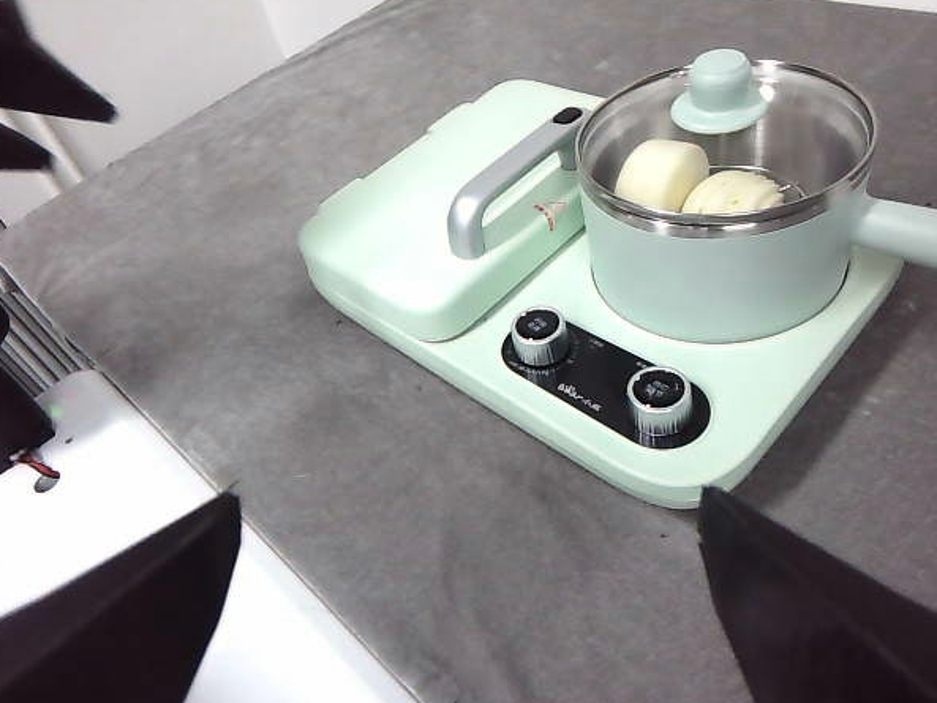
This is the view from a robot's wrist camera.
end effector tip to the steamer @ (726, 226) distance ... 27.6 centimeters
